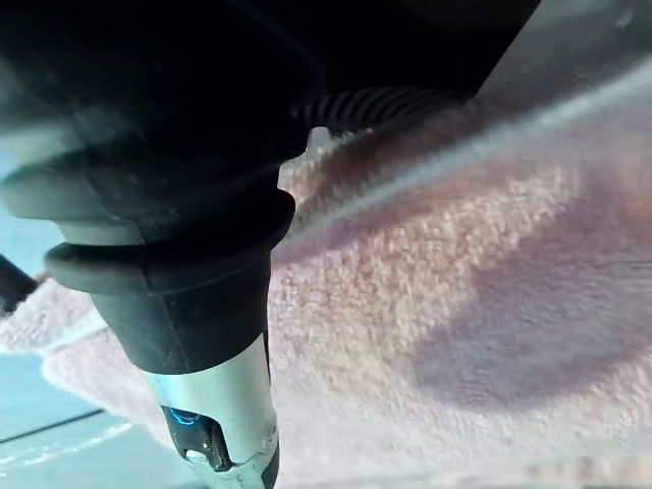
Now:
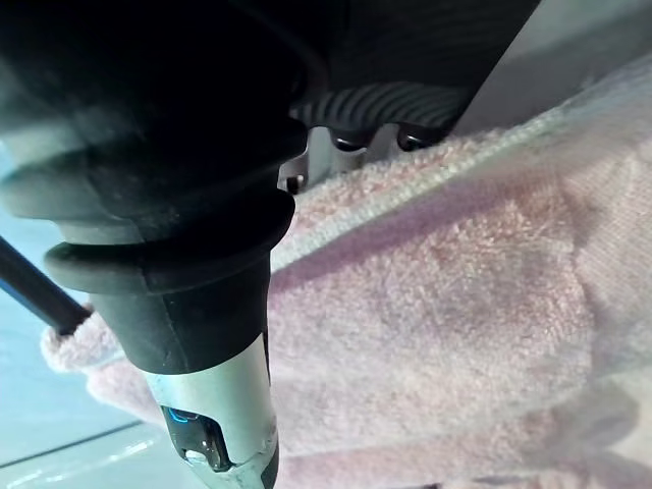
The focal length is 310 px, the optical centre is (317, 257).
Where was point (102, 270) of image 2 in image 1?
on the gripper
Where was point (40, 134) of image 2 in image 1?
on the gripper
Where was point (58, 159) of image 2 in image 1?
on the gripper
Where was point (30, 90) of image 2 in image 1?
on the gripper
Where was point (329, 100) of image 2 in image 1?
on the gripper
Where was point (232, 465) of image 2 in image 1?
on the gripper
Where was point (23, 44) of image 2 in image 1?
on the gripper
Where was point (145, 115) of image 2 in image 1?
on the gripper
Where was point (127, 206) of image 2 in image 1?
on the gripper
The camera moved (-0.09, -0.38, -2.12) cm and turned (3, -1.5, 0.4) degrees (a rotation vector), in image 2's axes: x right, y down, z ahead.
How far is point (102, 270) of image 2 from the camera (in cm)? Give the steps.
In image 1: it moves with the camera, so can't triangulate
Depth by eye ≈ 5.4 cm
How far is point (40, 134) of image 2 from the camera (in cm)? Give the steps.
In image 1: it moves with the camera, so can't triangulate
Depth by eye ≈ 3.8 cm
